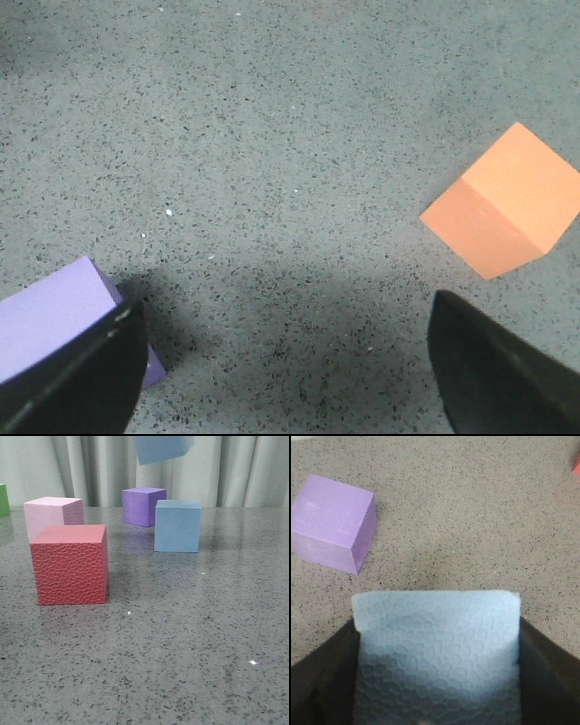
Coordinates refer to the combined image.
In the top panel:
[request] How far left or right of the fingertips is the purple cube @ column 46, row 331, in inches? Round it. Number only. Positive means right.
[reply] -4
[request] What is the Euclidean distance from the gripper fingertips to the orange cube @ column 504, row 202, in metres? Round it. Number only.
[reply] 0.18
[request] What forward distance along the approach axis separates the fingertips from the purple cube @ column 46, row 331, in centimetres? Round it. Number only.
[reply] 6
